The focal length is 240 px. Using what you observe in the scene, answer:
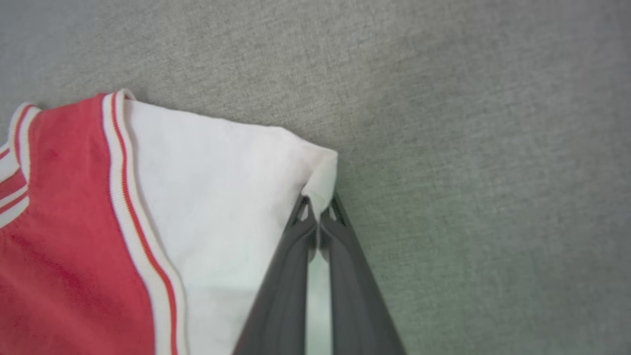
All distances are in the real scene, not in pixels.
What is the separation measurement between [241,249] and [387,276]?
0.065 metres

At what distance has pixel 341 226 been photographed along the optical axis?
0.078 m

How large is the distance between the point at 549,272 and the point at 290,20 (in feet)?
0.480

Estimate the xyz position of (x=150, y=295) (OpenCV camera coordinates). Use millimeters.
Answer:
(-85, 62, 122)

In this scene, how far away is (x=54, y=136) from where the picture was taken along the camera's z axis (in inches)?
5.01

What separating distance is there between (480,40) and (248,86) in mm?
95

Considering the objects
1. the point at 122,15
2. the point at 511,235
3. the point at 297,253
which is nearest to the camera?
the point at 297,253

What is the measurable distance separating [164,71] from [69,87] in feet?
0.232

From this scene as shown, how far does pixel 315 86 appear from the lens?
102 millimetres

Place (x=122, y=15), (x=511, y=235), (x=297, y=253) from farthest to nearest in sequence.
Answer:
(x=122, y=15) → (x=511, y=235) → (x=297, y=253)

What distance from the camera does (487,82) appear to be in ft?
0.293

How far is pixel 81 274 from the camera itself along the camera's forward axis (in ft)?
0.435

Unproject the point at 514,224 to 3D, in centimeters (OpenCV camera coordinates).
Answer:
(7.7, 1.9, 9.1)

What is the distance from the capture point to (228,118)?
0.111 m

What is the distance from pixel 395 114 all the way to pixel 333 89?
0.090 feet

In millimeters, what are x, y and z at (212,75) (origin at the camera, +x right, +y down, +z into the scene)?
(-48, -47, 112)

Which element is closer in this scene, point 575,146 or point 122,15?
point 575,146

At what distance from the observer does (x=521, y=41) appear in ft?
0.282

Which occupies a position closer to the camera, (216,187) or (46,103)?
(216,187)

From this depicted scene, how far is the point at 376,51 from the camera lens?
0.096 metres

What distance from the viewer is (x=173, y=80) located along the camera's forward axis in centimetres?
11.7

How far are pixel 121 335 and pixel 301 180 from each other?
13.7cm

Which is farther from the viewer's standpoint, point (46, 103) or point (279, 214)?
point (46, 103)
